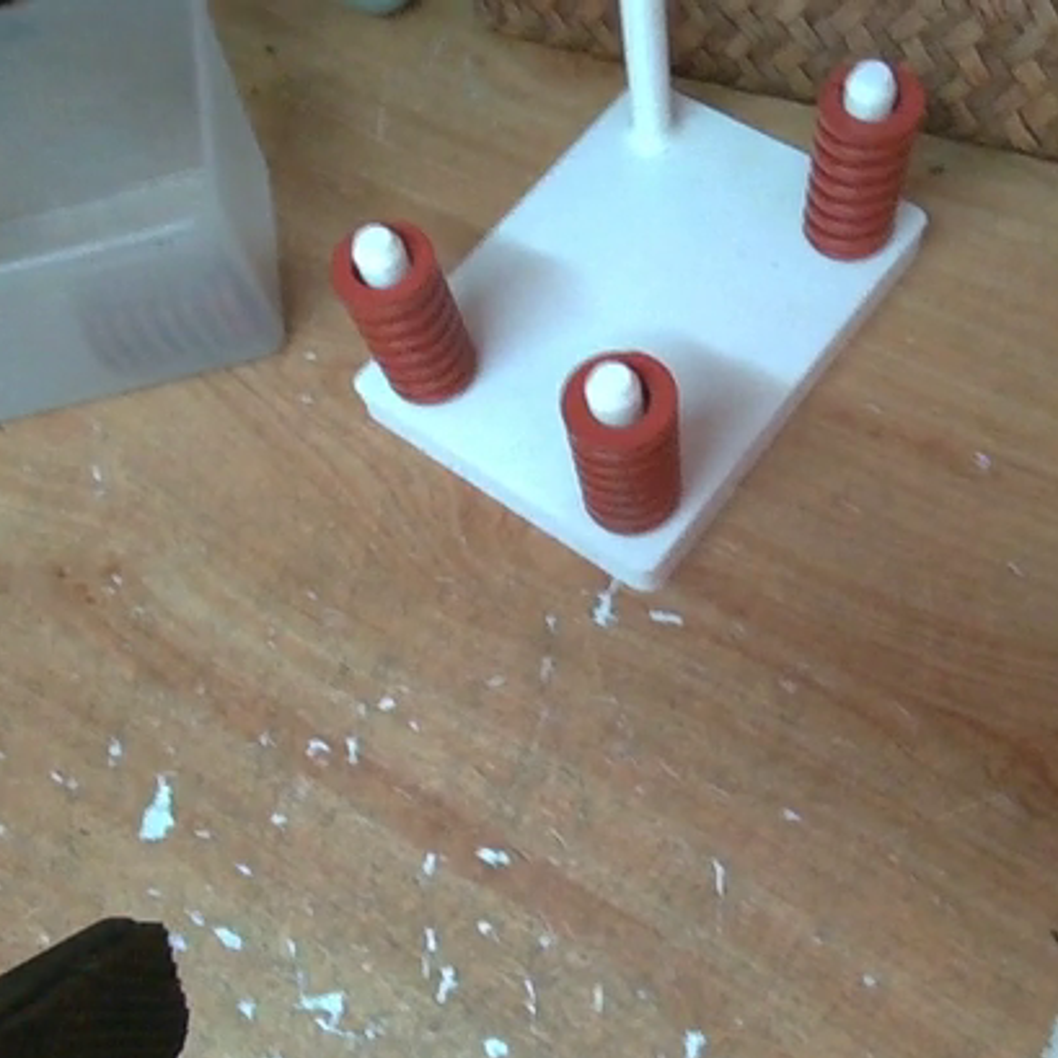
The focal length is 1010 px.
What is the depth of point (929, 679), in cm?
28.9
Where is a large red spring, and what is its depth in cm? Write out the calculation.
Location: (860, 166)
Edge pixels: (852, 258), (877, 63)
Size in the image = √((877 - 852)² + (258 - 63)²) = 197 px
Actual size ≈ 5.9 cm
Distance = focal length × actual size / size in the image = 1010 × 5.9 / 197 = 30.2 cm
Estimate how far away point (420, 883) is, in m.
0.279
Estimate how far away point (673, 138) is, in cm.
35.1
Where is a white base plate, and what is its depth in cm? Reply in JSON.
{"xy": [676, 257], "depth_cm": 33.3}
